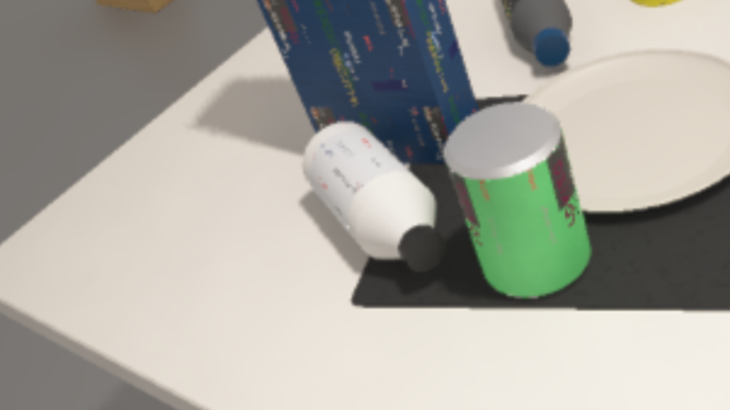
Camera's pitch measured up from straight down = 54°
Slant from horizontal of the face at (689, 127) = 0°
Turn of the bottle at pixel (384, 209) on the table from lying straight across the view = 65°
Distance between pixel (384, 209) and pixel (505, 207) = 110 mm
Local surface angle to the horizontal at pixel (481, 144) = 0°
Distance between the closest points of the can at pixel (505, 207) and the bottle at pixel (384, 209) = 20 mm
